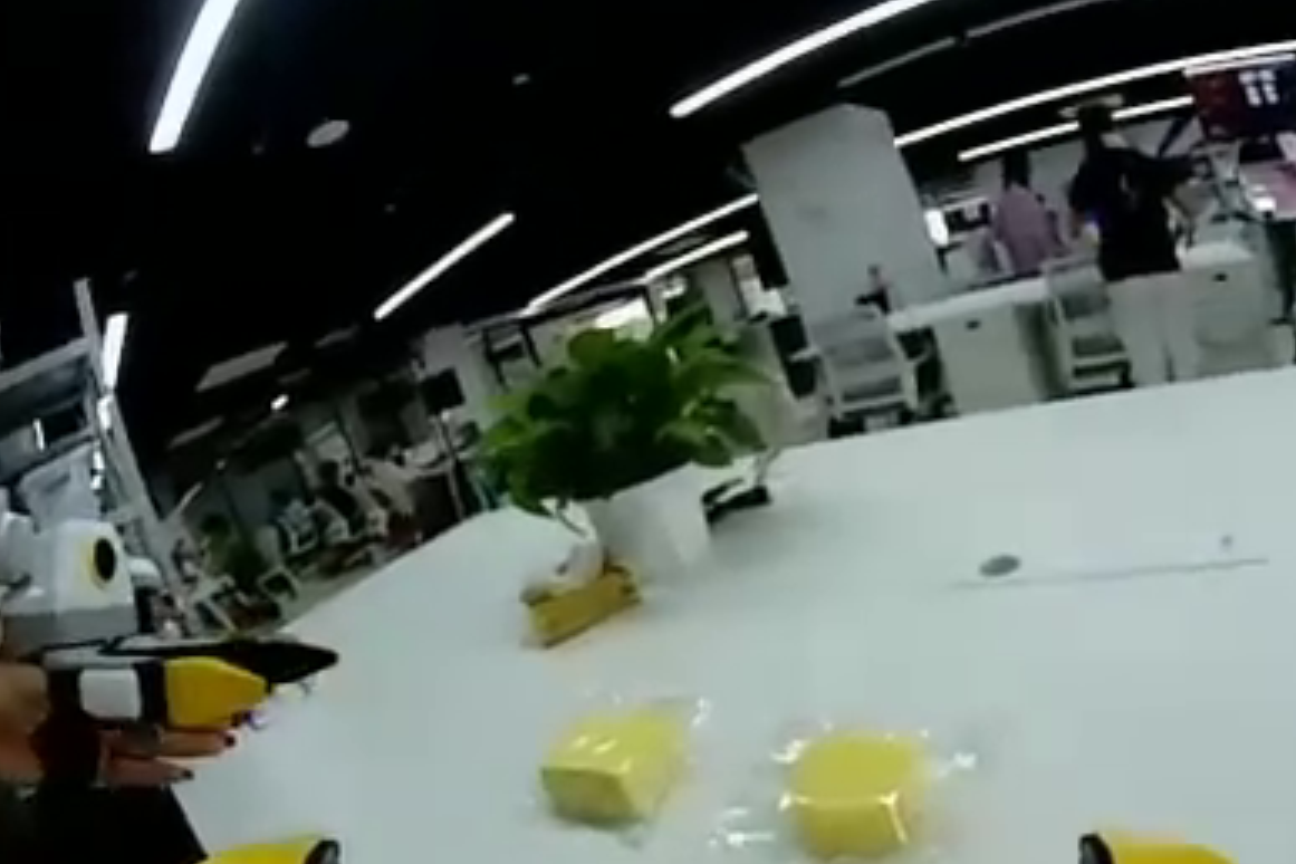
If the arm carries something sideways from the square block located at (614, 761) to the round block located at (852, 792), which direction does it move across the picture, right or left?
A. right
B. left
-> A.
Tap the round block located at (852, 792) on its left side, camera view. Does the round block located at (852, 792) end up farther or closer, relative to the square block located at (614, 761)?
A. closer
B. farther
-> B.
